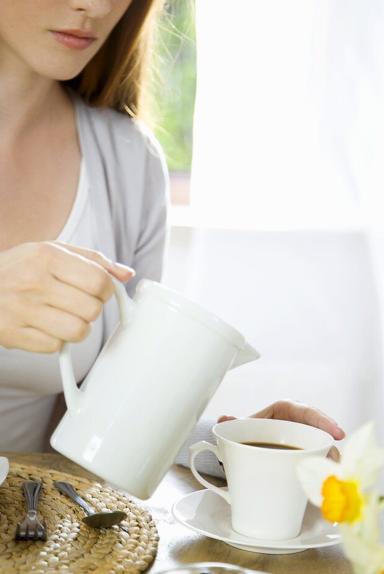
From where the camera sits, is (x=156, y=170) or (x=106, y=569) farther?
(x=156, y=170)

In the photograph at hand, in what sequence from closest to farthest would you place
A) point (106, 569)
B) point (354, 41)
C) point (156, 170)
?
point (106, 569) → point (156, 170) → point (354, 41)

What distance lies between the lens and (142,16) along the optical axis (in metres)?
1.22

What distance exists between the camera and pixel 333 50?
6.70 feet

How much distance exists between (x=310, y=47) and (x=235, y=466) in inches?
64.3

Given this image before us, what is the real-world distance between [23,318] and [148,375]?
0.44 feet

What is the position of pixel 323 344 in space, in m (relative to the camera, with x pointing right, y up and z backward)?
(0.40, -0.17, -2.24)

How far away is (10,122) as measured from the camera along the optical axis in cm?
122

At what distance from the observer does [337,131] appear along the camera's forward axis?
82.4 inches

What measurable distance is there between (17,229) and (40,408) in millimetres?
308

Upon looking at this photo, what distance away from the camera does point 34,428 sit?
1232mm

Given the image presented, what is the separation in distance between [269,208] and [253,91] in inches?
13.7

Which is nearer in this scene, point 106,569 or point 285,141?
point 106,569

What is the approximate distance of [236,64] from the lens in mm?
2075

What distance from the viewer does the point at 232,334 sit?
612mm

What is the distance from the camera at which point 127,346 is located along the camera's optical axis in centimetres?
62

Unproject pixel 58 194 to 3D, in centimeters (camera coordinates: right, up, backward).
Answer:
(-22, 15, -120)

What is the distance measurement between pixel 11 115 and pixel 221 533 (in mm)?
809

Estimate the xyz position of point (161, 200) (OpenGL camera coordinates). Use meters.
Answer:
(-0.06, 0.16, -1.34)

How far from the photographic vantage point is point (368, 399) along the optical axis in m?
2.23

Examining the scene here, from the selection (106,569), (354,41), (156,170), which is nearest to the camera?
(106,569)

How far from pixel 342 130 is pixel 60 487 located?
157 cm

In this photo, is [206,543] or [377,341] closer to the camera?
[206,543]
